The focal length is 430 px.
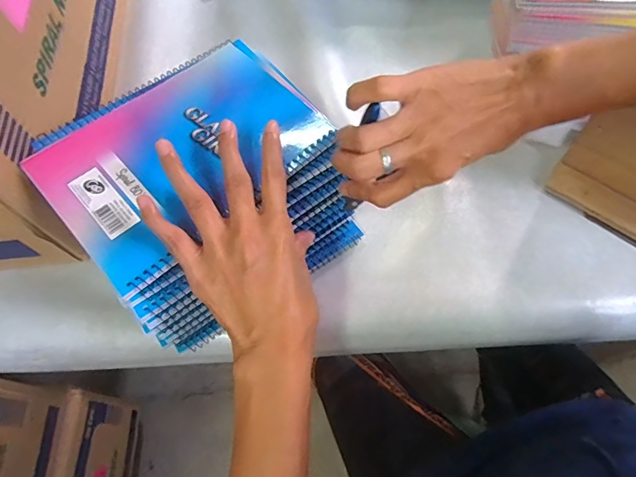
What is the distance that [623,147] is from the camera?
15.12 inches

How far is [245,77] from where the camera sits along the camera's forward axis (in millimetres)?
366

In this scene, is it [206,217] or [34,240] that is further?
[34,240]

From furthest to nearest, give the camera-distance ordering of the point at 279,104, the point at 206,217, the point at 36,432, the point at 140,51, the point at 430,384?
the point at 430,384 → the point at 36,432 → the point at 140,51 → the point at 279,104 → the point at 206,217

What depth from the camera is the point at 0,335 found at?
1.257 ft

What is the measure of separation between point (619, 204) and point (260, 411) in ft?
1.284

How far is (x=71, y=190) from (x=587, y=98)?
35.4 cm

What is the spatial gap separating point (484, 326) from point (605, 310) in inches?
4.49

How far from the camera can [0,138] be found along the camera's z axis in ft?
1.050

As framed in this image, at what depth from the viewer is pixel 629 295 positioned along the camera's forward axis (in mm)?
386

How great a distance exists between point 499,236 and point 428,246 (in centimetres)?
7.3

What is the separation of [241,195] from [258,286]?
0.217ft

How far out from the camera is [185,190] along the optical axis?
0.286m

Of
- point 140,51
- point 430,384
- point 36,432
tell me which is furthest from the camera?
point 430,384

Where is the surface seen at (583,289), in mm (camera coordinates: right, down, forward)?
(245, 47, 385)

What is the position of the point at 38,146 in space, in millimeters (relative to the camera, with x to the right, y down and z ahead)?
(-222, -73, 350)

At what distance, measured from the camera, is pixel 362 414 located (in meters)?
0.499

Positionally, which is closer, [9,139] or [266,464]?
[266,464]

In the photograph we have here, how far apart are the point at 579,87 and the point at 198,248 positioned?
0.259 meters

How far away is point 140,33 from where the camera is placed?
1.837ft

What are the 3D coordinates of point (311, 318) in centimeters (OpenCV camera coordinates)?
(-0.4, 5.4, 29.0)

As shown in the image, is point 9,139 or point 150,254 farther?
point 9,139

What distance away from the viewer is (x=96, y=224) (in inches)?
12.09
